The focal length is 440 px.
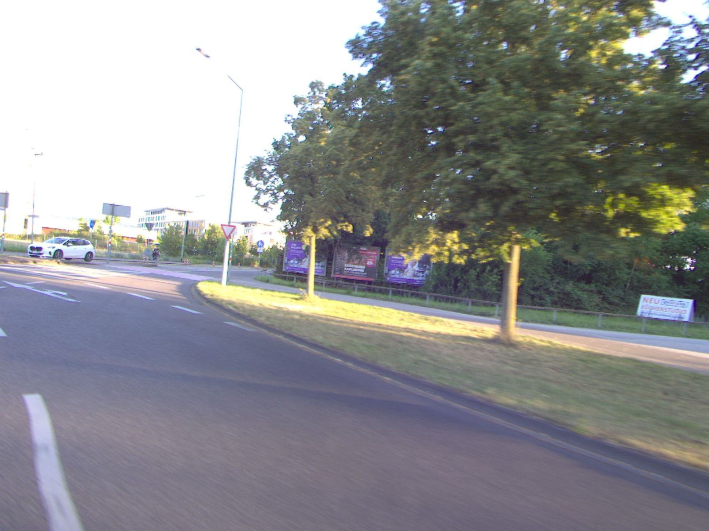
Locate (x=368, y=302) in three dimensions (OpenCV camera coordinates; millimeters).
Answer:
(716, 1856, 22595)

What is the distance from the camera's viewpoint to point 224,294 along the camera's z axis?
1625 centimetres

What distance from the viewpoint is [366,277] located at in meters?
35.0

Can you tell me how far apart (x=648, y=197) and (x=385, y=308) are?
11990mm

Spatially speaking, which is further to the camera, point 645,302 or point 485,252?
point 645,302

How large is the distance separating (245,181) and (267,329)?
1130 centimetres

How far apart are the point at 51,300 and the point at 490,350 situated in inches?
424

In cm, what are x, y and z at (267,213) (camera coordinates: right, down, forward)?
(-380, -219, 1953)

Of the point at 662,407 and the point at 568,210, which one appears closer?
the point at 662,407

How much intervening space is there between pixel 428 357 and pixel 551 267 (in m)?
28.8

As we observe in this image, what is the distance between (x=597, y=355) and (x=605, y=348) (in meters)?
2.30

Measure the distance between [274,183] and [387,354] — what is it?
42.2 ft

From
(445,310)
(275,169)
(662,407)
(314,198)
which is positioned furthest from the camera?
(445,310)

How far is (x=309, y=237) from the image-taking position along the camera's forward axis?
1682cm

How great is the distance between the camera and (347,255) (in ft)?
117

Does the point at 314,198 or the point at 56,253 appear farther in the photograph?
the point at 56,253

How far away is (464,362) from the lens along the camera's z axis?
8508 mm

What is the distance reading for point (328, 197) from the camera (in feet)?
52.9

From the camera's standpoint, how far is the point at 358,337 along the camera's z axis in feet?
32.2

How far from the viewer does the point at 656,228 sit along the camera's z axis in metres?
9.65

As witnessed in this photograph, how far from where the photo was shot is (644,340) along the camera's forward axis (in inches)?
681

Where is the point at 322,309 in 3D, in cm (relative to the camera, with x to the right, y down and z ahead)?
(-119, 160, 1666)

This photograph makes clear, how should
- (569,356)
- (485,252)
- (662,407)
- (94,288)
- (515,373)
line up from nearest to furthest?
(662,407) → (515,373) → (569,356) → (485,252) → (94,288)
